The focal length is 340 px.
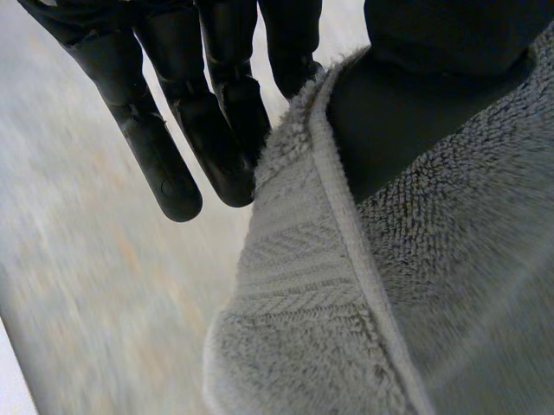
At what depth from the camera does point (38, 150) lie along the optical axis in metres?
0.650

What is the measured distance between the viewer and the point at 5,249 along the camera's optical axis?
602mm

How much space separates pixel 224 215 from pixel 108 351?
0.951 ft

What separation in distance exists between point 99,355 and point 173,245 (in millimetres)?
210

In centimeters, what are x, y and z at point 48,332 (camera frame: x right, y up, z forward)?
(-38.1, -20.3, 55.8)

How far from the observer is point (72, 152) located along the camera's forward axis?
64.7 centimetres

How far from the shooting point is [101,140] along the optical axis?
0.652 meters

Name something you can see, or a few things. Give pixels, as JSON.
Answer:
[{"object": "towel", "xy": [416, 286]}]

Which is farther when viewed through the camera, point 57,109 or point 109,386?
point 57,109

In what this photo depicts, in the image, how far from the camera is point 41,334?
55.8cm

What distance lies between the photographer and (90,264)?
59.0 cm

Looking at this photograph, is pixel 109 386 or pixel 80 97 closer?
pixel 109 386

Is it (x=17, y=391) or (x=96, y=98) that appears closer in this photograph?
(x=17, y=391)

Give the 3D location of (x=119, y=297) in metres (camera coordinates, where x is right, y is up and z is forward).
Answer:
(-0.268, -0.148, 0.571)

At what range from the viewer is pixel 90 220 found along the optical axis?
2.009 ft

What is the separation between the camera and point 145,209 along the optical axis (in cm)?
61.6

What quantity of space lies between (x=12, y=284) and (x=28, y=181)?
0.620 ft

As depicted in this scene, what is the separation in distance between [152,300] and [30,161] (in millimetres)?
369
